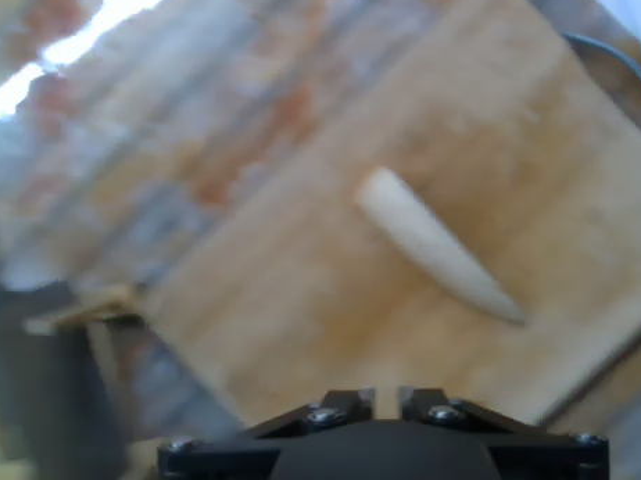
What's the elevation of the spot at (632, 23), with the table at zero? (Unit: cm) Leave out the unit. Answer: 0.0
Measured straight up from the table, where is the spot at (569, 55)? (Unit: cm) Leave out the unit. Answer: 1.6
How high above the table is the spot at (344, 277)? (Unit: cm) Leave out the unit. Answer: 1.7
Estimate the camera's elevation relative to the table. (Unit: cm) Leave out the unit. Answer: 44.6
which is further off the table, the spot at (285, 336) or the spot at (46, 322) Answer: spot at (46, 322)
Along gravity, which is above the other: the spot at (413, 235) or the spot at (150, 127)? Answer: spot at (413, 235)
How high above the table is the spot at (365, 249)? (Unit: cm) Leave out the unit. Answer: 1.7
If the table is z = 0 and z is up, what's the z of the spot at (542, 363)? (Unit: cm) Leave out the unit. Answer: 1.8
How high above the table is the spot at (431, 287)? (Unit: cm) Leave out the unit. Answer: 1.7
